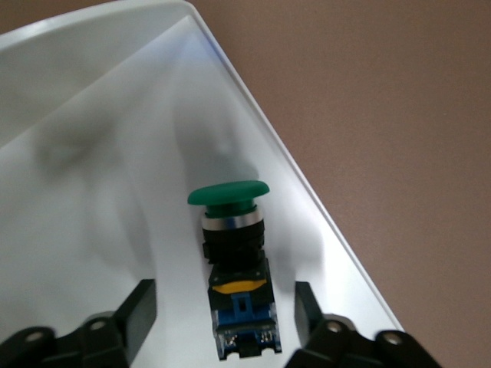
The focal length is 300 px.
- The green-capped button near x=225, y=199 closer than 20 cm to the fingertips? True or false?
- True.
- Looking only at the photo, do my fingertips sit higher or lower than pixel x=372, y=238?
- Lower.
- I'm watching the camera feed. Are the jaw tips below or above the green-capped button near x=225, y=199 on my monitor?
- Below.
